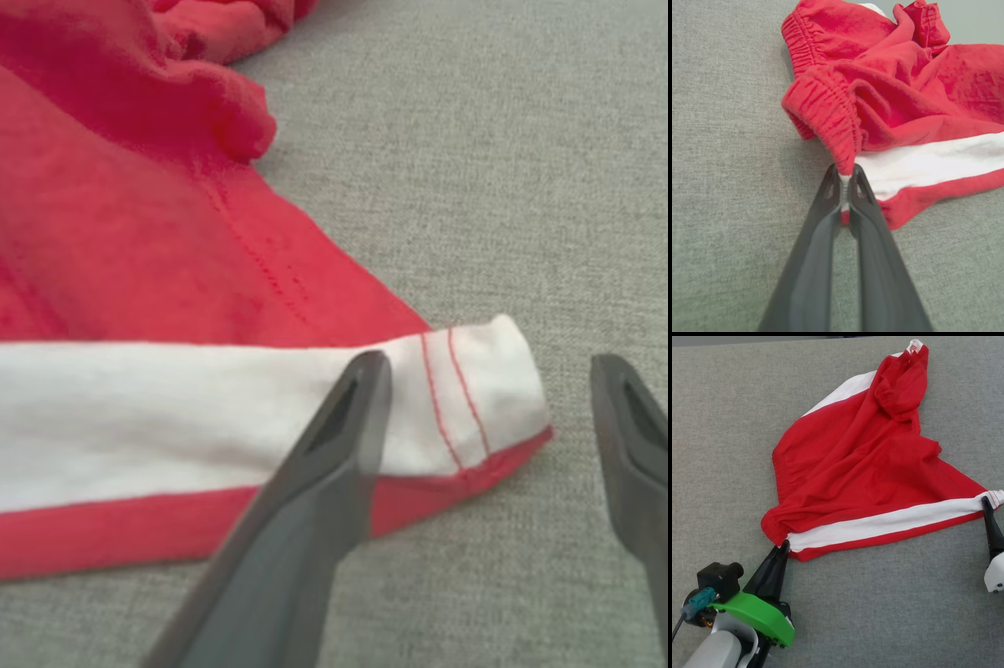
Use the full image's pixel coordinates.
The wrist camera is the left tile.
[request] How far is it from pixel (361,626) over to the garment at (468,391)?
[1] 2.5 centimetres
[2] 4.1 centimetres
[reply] [2]
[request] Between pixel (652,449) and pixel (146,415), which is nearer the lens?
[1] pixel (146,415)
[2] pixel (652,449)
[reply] [2]
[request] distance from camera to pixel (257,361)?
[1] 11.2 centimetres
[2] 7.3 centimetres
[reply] [1]
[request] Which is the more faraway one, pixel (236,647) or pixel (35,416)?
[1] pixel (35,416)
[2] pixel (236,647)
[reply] [1]
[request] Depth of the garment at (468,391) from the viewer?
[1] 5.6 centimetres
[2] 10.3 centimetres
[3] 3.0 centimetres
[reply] [2]
